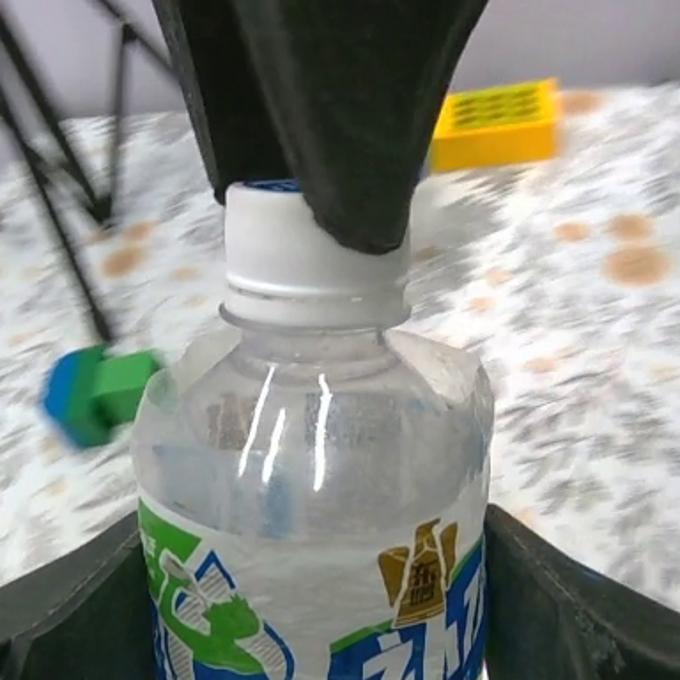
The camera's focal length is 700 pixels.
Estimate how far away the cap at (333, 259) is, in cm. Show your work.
Physical size ≈ 2.8 cm
Endpoints: (225, 254), (407, 264)
Size in the image = √((407 − 225)² + (264 − 254)²) = 182 px
Depth = focal length × physical size ÷ size in the image = 700 × 2.8 ÷ 182 = 10.8 cm
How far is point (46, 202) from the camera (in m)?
0.479
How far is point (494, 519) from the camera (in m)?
0.130
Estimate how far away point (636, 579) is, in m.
0.334
